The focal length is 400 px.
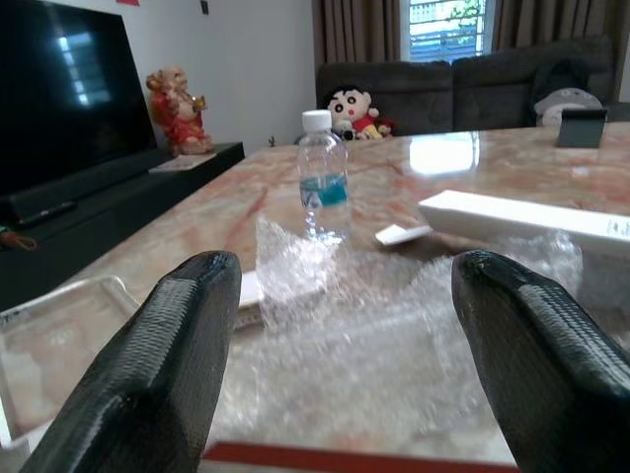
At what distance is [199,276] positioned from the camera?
0.08 meters

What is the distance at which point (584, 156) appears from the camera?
2.086ft

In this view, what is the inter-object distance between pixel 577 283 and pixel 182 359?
0.25 metres

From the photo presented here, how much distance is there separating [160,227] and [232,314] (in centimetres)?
47.9

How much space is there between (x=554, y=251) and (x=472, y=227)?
0.06 metres

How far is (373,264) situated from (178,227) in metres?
0.29

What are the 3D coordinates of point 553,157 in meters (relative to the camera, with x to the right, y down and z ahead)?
(0.391, -0.129, 0.648)

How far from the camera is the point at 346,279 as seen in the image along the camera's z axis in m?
0.34

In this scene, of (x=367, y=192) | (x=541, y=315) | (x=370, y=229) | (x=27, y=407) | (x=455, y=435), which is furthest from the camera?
(x=367, y=192)

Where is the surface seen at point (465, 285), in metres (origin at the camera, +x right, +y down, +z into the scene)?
(0.036, 0.012, 0.094)

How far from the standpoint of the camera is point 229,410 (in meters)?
0.22

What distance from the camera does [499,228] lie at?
27.8 centimetres

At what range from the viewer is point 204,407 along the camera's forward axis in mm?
73

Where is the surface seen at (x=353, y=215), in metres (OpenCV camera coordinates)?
(0.047, -0.025, 0.492)

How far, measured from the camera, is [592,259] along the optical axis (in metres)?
0.25

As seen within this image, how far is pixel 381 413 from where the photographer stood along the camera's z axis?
211mm

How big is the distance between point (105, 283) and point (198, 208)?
0.24 metres

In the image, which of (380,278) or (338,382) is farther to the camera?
(380,278)

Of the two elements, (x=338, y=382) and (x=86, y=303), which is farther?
(x=86, y=303)

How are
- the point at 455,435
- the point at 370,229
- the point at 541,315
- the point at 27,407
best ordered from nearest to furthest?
the point at 541,315, the point at 455,435, the point at 27,407, the point at 370,229

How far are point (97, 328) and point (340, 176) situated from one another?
0.25 meters

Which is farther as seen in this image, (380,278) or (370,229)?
(370,229)

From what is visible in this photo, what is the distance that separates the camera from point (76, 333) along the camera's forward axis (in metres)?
0.31
